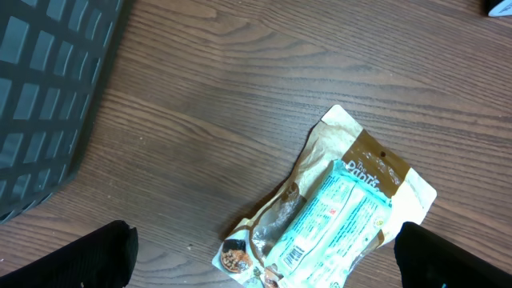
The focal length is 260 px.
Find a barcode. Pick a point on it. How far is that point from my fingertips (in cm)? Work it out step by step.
Where the fingertips would meet: at (254, 236), depth ≈ 9.5 cm
Barcode: at (294, 256), depth ≈ 25.5 cm
Ahead = object depth - fingertip depth = 25.5 - 9.5 = 16.0 cm
Right of the fingertips ≈ 3.7 cm
Down from the fingertips ≈ 7.6 cm
Total distance = √(ahead² + right² + down²) = √(16.0² + 3.7² + 7.6²) = 18.1 cm
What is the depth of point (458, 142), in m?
0.303
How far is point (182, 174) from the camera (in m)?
0.300
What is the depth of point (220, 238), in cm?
30.6
